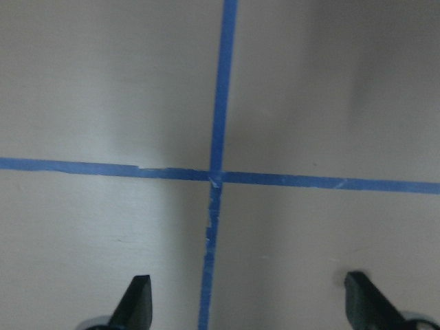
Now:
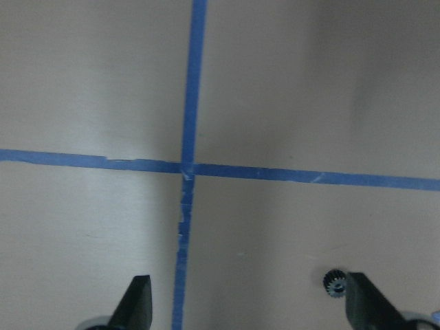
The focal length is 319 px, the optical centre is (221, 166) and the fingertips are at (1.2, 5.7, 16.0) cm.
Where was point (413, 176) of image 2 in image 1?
[433, 181]
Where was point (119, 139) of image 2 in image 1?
[151, 149]
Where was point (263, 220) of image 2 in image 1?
[287, 224]
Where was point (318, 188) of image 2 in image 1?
[340, 194]
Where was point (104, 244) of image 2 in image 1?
[134, 248]
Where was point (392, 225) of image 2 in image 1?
[412, 228]
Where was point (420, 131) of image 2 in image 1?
out of view
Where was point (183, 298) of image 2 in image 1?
[209, 300]
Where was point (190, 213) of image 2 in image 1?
[217, 219]
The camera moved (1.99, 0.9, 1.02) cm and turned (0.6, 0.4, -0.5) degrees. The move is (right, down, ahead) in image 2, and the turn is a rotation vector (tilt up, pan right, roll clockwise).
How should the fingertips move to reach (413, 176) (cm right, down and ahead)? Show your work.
In image 1: (433, 181)
Lens distortion: small
Without the rotation = (433, 181) rotated by (-0.6, -0.4, 0.5) degrees = (430, 186)
Shift in x = 430 − 413 = 17 px
Pixels from centre = 430 − 221 = 209 px
Depth = (focal length × move right − pixels from centre × move ahead) ÷ shift = (319 × 1.99 − 209 × 1.02) ÷ 17 = (634.81 − 213.18) ÷ 17 = 421.63 ÷ 17 = 24.8 cm
Right of the camera = (x − centre x) × depth ÷ focal length = (413 − 221) × 24.8 ÷ 319 = 14.9 cm
Down from the camera = (y − centre y) × depth ÷ focal length = (176 − 166) × 24.8 ÷ 319 = 0.8 cm
From the fingertips = (right, down, depth) − fingertips = (14.9, 0.8, 24.8) − (1.2, 5.7, 16.0) = (13.7, -4.9, 8.8) cm
Between the fingers? no
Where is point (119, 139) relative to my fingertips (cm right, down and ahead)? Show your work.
In image 1: (151, 149)
Lens distortion: small
Without the rotation = (151, 149) rotated by (-0.6, -0.4, 0.5) degrees = (149, 152)
Shift in x = 149 − 119 = 30 px
Pixels from centre = 149 − 221 = -72 px
Depth = (focal length × move right − pixels from centre × move ahead) ÷ shift = (319 × 1.99 − (-72) × 1.02) ÷ 30 = (634.81 − (-73.44)) ÷ 30 = 708.25 ÷ 30 = 23.6 cm
Right of the camera = (x − centre x) × depth ÷ focal length = (119 − 221) × 23.6 ÷ 319 = -7.5 cm
Down from the camera = (y − centre y) × depth ÷ focal length = (139 − 166) × 23.6 ÷ 319 = -2.0 cm
From the fingertips = (right, down, depth) − fingertips = (-7.5, -2.0, 23.6) − (1.2, 5.7, 16.0) = (-8.7, -7.7, 7.6) cm
Between the fingers? no
